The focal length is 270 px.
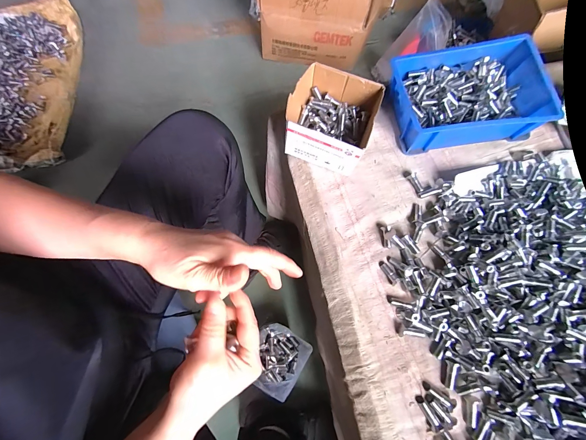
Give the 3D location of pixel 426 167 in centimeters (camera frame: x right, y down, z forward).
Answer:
(25.1, -10.0, 50.6)

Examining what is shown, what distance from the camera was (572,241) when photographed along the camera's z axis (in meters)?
0.419

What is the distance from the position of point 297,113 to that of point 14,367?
0.481 m

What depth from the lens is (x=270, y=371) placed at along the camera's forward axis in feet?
1.887

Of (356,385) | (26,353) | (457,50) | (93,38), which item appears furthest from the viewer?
(93,38)

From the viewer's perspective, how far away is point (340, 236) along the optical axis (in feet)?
1.459

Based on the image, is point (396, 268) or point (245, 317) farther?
point (396, 268)

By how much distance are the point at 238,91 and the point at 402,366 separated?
94.5cm

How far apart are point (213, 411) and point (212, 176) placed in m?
0.286

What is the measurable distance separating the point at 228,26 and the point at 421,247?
113.2cm

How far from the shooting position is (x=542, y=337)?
37.8 centimetres

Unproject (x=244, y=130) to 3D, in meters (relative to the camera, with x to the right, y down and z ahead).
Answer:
(-0.159, -0.295, 0.889)

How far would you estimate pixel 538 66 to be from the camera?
48.0cm

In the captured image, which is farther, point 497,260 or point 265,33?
point 265,33

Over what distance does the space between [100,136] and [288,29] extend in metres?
0.692

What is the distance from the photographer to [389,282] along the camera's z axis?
42.1cm

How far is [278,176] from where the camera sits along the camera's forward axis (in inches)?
24.32

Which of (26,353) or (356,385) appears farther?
(356,385)

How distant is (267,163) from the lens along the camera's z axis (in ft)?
1.982

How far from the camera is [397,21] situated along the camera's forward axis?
1.206 meters

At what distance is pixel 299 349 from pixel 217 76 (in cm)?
94.0

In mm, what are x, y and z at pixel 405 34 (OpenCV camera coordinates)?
(353, -582, 842)

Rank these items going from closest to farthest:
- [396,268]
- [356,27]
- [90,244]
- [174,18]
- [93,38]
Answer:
[90,244]
[396,268]
[356,27]
[93,38]
[174,18]
